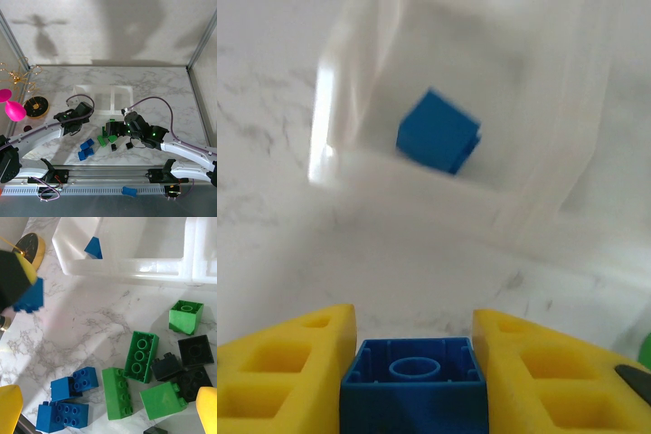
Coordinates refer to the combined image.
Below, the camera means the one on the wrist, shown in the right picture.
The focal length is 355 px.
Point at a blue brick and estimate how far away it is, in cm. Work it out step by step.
Location: (413, 384)
Endpoints: (341, 385), (485, 385)
Apparent span = 485 − 341 = 144 px
Physical span ≈ 3.1 cm
Depth = focal length × physical span / apparent span = 355 × 3.1 / 144 = 7.6 cm
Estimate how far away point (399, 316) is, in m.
0.213
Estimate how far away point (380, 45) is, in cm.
25.2
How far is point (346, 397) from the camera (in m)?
0.076
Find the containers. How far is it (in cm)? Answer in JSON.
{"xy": [328, 136], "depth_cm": 17.7}
